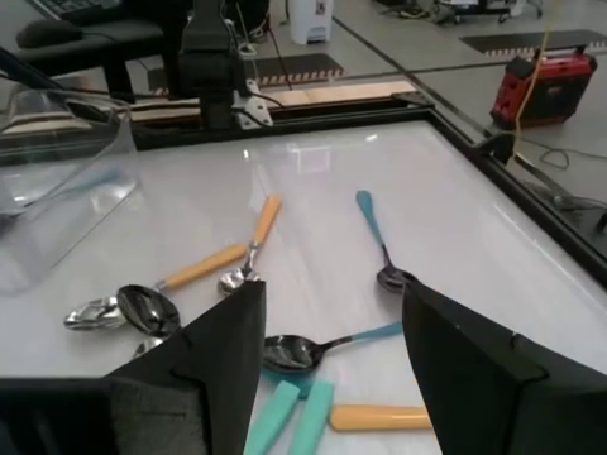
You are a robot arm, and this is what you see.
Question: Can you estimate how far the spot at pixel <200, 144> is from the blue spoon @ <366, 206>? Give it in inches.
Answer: 11.3 in.

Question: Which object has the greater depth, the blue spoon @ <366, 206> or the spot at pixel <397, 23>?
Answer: The spot at pixel <397, 23>.

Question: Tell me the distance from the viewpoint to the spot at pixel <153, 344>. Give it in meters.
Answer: 0.344 m.

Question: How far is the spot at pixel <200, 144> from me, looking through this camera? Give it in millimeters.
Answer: 645 mm.

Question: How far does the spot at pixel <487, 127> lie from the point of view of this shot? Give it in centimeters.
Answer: 249.2 cm.

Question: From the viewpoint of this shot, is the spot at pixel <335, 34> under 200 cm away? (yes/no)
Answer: No.

